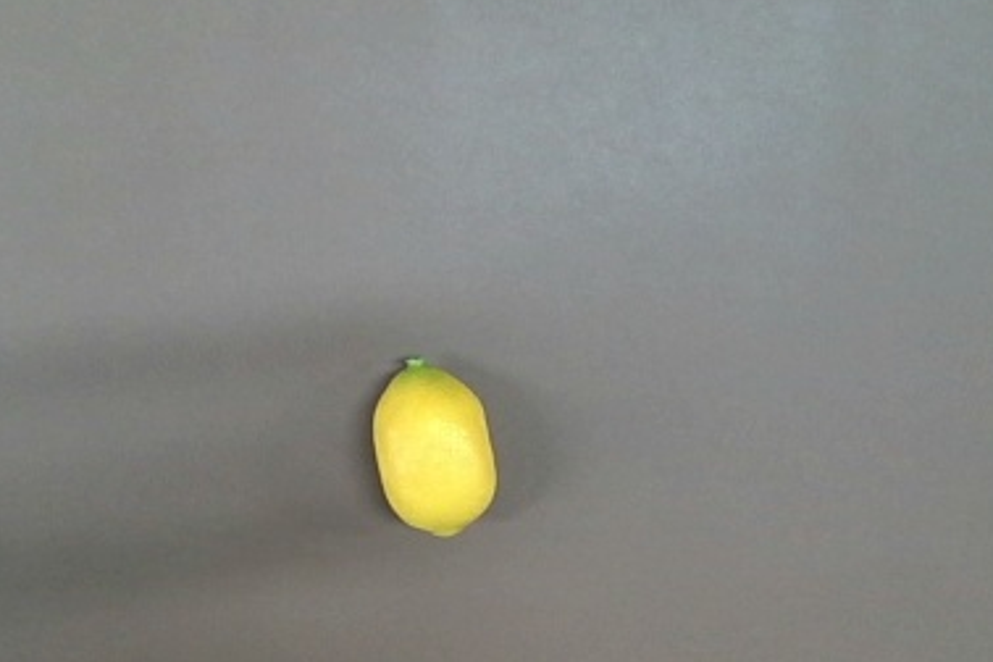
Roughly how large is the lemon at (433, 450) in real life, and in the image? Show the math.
Real size ≈ 9.4 cm
Edges: (415, 357), (450, 535)
Size in pixels = √((450 - 415)² + (535 - 357)²) = 181 px
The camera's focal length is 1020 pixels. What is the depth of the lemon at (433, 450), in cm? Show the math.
Depth = focal length · real size / size in pixels = 1020 · 9.4 / 181 = 53.0 cm
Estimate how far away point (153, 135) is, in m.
0.52
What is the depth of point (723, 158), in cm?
52.2
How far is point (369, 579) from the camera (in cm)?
58.0
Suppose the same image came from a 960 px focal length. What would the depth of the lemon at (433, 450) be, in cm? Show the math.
Depth = focal length · real size / size in pixels = 960 · 9.4 / 181 = 49.9 cm
